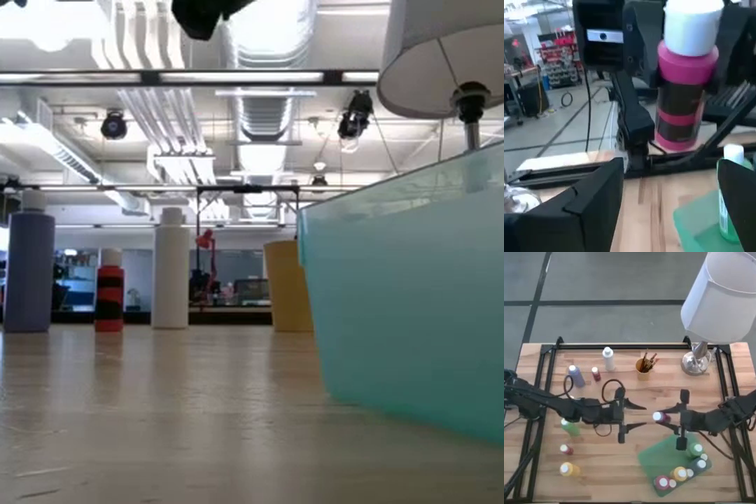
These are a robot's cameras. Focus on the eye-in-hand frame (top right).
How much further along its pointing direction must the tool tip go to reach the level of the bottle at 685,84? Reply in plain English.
In the gripper's forward direction, the gap from the tips to the bottle at 685,84 measures 25 millimeters.
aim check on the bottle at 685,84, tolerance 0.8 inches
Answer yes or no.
no
